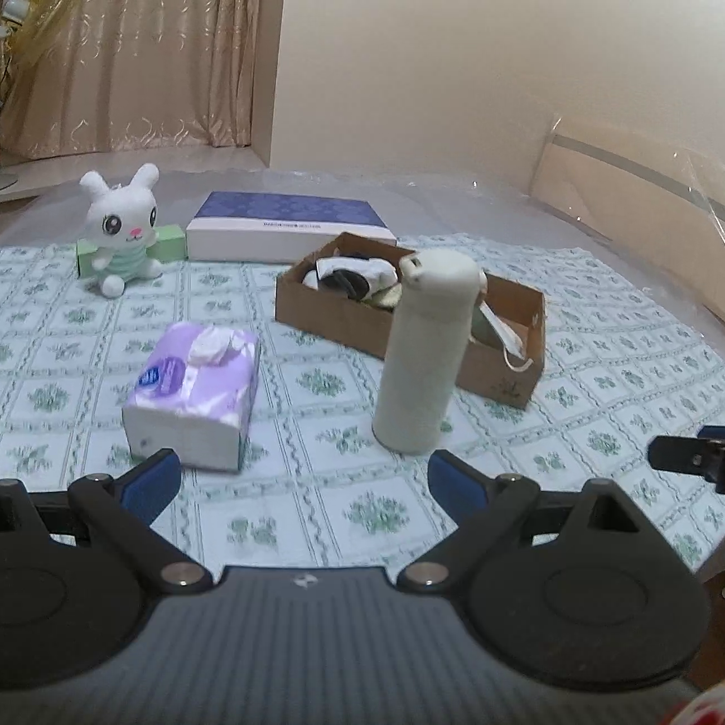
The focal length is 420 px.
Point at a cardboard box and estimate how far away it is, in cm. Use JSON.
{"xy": [330, 315], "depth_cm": 49.5}
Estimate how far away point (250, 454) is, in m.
0.357
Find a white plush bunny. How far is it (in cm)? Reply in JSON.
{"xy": [122, 212], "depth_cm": 50.9}
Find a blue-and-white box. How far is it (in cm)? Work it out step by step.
Location: (237, 225)
Opposite edges: (188, 225), (389, 230)
Size in pixels = sqrt((389 - 188)**2 + (230 - 225)**2) = 201 px
Real size ~ 35.0 cm
Depth = focal length * real size / size in pixels = 420 * 35.0 / 201 = 73.1 cm
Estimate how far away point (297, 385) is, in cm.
44.0
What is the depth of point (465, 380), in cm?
44.6
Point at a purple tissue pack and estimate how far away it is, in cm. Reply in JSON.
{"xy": [191, 401], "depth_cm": 30.9}
